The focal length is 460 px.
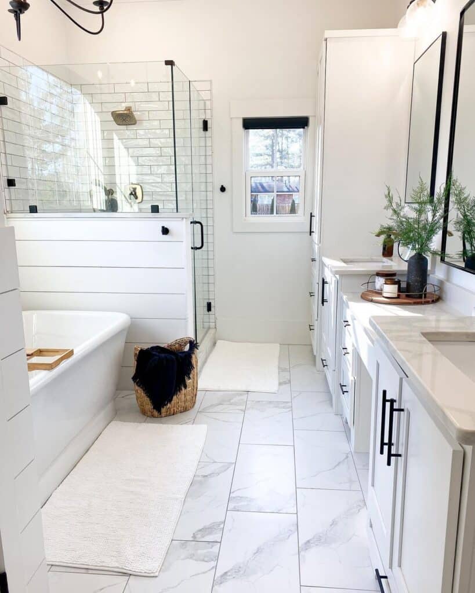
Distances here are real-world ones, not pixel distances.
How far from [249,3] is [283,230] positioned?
6.24ft

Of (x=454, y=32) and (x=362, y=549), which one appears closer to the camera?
(x=362, y=549)

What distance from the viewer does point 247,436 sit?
2.71 m

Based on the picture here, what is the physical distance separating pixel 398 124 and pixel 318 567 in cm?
273

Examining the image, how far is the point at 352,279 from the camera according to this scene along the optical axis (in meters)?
2.65

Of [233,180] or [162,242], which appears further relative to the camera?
[233,180]

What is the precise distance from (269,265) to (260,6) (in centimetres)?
218

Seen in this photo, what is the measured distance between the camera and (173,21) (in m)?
3.94

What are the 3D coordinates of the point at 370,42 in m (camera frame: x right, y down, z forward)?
(0.88, -1.69, 3.07)

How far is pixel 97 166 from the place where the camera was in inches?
124

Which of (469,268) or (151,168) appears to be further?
(151,168)

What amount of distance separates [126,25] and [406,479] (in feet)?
13.7

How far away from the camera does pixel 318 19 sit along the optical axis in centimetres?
382

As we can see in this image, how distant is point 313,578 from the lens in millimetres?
1678

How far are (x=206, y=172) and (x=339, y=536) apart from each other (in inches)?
125

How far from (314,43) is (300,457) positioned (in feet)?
10.8

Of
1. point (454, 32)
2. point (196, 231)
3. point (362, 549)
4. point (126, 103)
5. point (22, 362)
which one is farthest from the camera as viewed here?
point (196, 231)

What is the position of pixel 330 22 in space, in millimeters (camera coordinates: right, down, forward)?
(770, -2263, 3811)

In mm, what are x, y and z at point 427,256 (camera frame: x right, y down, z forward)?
(1033, -216, 2518)

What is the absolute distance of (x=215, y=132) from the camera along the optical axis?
4090 mm

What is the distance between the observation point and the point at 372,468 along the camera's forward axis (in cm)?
171

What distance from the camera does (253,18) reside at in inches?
152

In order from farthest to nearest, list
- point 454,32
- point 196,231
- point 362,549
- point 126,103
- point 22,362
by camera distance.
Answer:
point 196,231 → point 126,103 → point 454,32 → point 362,549 → point 22,362
